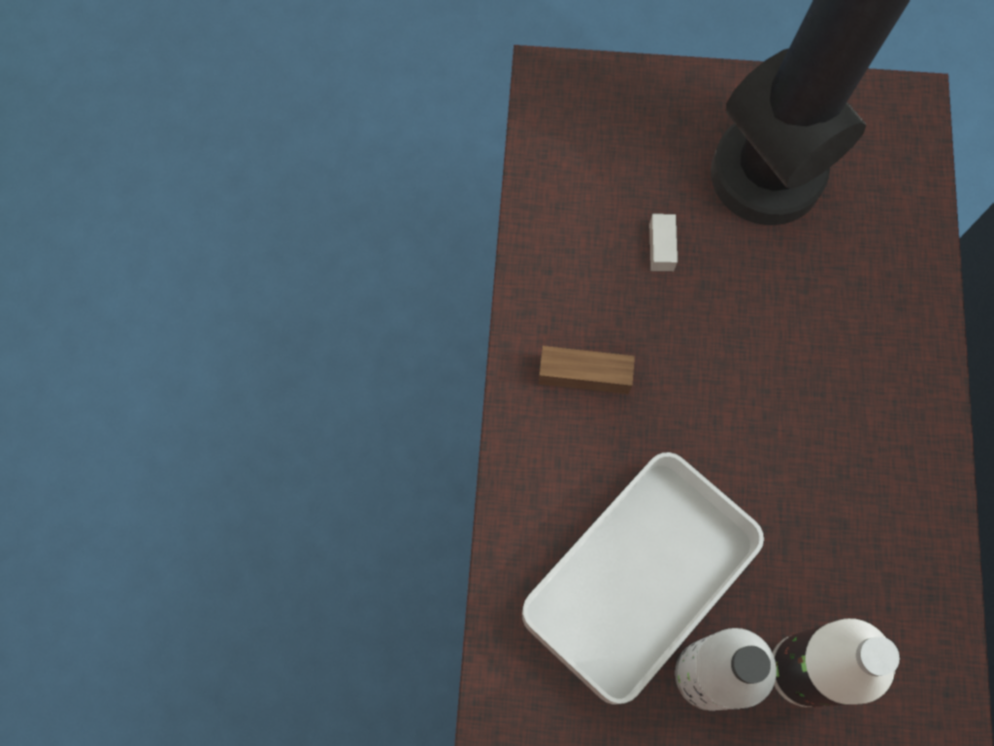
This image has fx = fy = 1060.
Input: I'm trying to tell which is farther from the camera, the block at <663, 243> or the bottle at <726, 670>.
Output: the block
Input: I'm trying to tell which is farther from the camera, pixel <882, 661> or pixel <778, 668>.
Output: pixel <778, 668>
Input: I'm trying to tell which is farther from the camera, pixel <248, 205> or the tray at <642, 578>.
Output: pixel <248, 205>
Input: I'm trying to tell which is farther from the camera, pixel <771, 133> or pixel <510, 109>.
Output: pixel <510, 109>
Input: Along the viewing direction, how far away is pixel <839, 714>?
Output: 103.1cm
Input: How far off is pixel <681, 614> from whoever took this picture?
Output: 105.7cm
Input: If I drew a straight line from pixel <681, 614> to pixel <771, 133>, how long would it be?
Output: 48.9cm
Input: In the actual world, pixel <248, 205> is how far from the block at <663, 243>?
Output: 115.0cm
